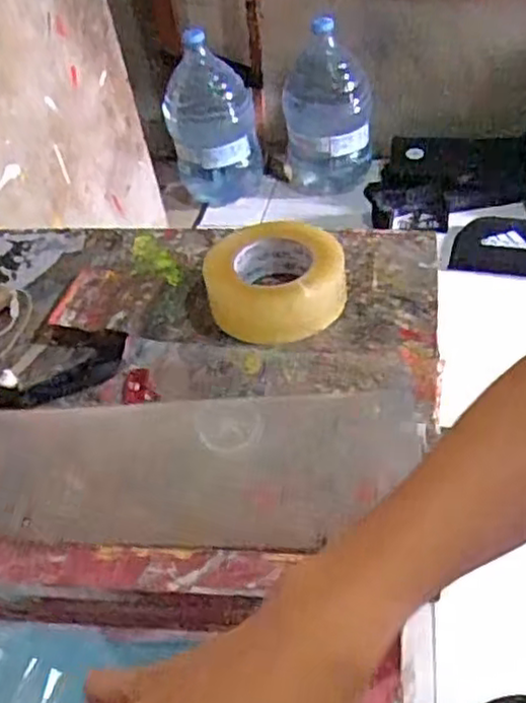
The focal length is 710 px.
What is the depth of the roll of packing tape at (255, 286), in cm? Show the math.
Opposite edges: (203, 281), (347, 281)
True size: about 14.0 cm
Size in pixels = 347 - 203 = 144 px
Distance = focal length * true size / size in pixels = 710 * 14.0 / 144 = 69.0 cm
